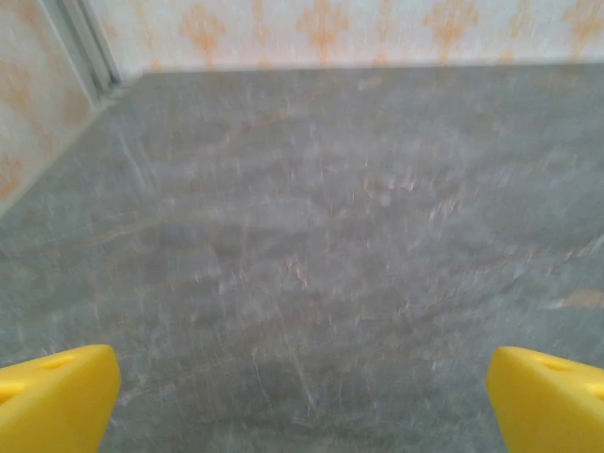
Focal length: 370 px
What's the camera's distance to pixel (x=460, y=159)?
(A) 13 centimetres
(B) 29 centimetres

(B) 29 centimetres

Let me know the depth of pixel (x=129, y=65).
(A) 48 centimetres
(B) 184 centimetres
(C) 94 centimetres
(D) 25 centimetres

(A) 48 centimetres

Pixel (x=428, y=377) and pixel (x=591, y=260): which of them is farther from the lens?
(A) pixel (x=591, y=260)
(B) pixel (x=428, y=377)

(A) pixel (x=591, y=260)

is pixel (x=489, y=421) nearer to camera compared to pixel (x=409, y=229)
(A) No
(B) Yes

(B) Yes

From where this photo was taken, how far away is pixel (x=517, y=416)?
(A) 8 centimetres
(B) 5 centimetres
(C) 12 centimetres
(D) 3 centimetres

(A) 8 centimetres

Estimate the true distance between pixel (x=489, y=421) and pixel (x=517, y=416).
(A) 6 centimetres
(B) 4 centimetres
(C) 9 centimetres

(C) 9 centimetres

